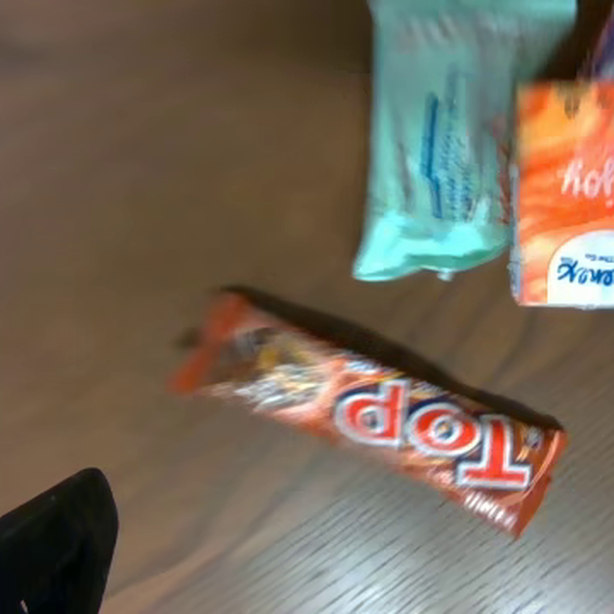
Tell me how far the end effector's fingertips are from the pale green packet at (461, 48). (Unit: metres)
around 0.191 metres
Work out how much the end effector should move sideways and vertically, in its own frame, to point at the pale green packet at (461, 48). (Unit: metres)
right 0.032 metres, up 0.073 metres
